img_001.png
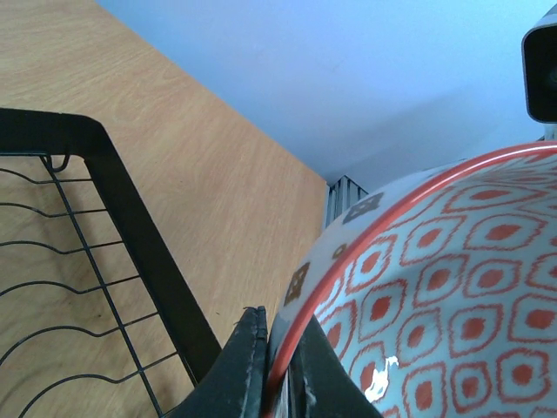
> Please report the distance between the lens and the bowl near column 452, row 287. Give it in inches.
About 4.9 in.
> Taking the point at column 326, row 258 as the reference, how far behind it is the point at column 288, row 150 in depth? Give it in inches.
About 24.4 in.
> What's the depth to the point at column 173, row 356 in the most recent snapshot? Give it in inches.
About 11.5 in.
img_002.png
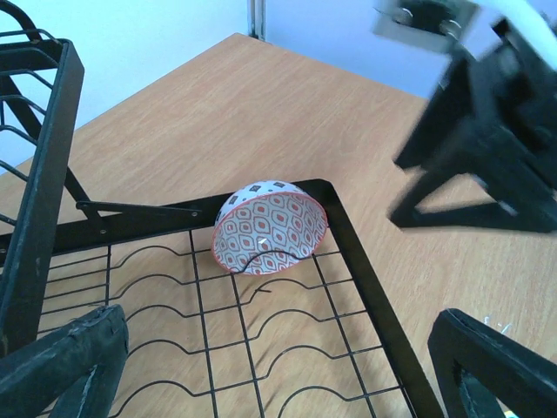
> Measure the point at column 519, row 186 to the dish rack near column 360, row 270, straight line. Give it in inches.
About 8.3 in.
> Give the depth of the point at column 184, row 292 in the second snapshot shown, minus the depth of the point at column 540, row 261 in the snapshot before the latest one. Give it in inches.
9.9 in.
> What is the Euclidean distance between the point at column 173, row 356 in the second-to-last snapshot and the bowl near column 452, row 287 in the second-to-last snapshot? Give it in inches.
About 9.7 in.
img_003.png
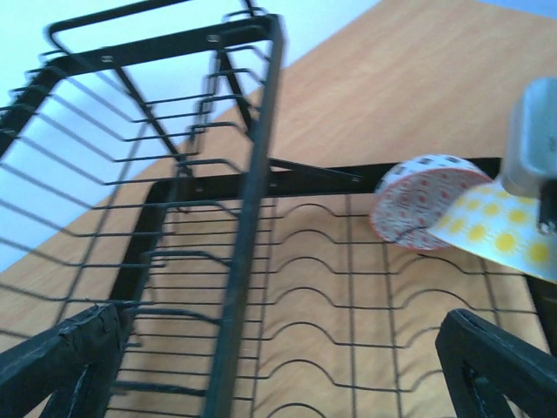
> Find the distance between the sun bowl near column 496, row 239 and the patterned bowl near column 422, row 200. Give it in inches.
About 4.9 in.
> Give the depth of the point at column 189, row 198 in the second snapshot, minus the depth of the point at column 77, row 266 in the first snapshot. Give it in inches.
6.6 in.
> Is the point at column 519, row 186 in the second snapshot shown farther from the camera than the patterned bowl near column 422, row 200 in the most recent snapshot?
No.
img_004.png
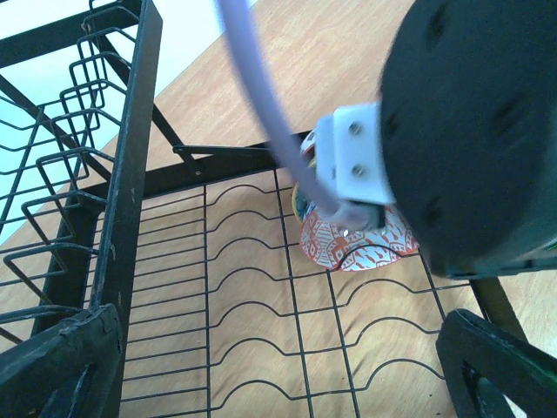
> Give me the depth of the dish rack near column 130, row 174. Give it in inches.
About 6.0 in.
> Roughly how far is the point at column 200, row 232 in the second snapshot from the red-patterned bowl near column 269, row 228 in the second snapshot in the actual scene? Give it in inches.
About 3.5 in.
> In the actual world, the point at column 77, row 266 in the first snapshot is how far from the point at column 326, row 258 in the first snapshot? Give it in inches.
About 10.9 in.
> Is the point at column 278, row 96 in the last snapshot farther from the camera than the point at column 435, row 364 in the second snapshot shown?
Yes.
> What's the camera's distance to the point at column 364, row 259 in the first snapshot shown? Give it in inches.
About 4.4 in.
